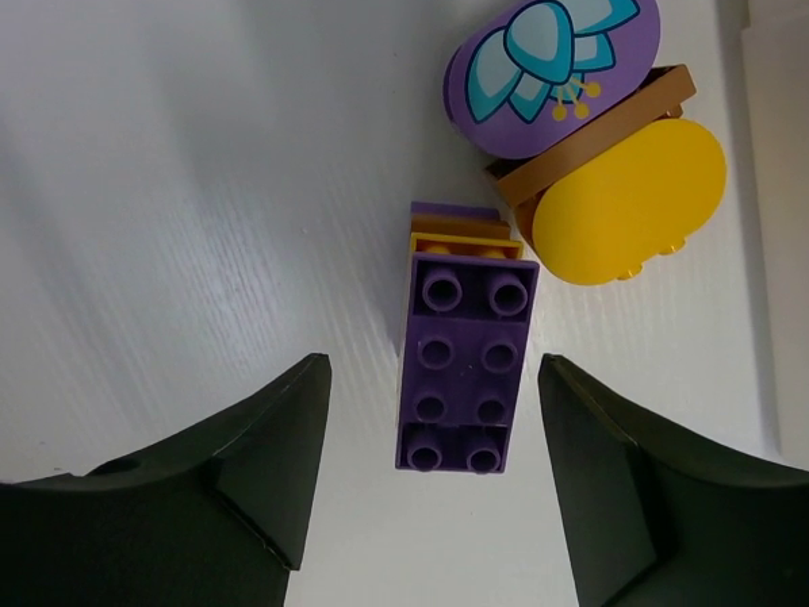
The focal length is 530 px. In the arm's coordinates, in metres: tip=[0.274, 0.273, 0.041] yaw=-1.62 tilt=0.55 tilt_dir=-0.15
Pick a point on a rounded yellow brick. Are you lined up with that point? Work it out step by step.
Rounded yellow brick: pixel (629, 204)
Going straight down, the gripper lands at: (432, 366)
Gap right in the picture ≈ 0.061 m
Gap up in the picture ≈ 0.041 m
Picture right, in the arm's axes = (cos(yaw), sin(yaw)) = (cos(-1.62), sin(-1.62)) = (-0.049, -0.999)
Picture up, in the arm's axes = (-sin(yaw), cos(yaw)) = (0.999, -0.049)
Move = gap right × picture right + gap up × picture up = 0.061 × (-0.049, -0.999) + 0.041 × (0.999, -0.049) = (0.038, -0.063) m
New position = tip + move = (0.274, 0.273) + (0.038, -0.063) = (0.312, 0.210) m
Distance to move = √(0.038² + (-0.063)²) = 0.074 m
Lined up (within 0.02 m)? 0.074 ≥ 0.02, so no
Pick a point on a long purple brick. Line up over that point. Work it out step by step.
Long purple brick: pixel (467, 325)
Going straight down, the gripper lands at: (432, 366)
Gap right in the picture ≈ 0.007 m
Gap up in the picture ≈ 0.017 m
Picture right, in the arm's axes = (cos(yaw), sin(yaw)) = (cos(-1.62), sin(-1.62)) = (-0.049, -0.999)
Picture up, in the arm's axes = (-sin(yaw), cos(yaw)) = (0.999, -0.049)
Move = gap right × picture right + gap up × picture up = 0.007 × (-0.049, -0.999) + 0.017 × (0.999, -0.049) = (0.017, -0.008) m
New position = tip + move = (0.274, 0.273) + (0.017, -0.008) = (0.291, 0.265) m
Distance to move = √(0.017² + (-0.008)²) = 0.019 m
Lined up before moving (within 0.02 m)? 0.019 < 0.02, so yes
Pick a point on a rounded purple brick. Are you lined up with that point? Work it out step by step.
Rounded purple brick: pixel (553, 42)
Going straight down, the gripper lands at: (432, 366)
Gap right in the picture ≈ 0.035 m
Gap up in the picture ≈ 0.087 m
Picture right, in the arm's axes = (cos(yaw), sin(yaw)) = (cos(-1.62), sin(-1.62)) = (-0.049, -0.999)
Picture up, in the arm's axes = (-sin(yaw), cos(yaw)) = (0.999, -0.049)
Move = gap right × picture right + gap up × picture up = 0.035 × (-0.049, -0.999) + 0.087 × (0.999, -0.049) = (0.085, -0.039) m
New position = tip + move = (0.274, 0.273) + (0.085, -0.039) = (0.359, 0.234) m
Distance to move = √(0.085² + (-0.039)²) = 0.094 m
Lined up (within 0.02 m)? 0.094 ≥ 0.02, so no
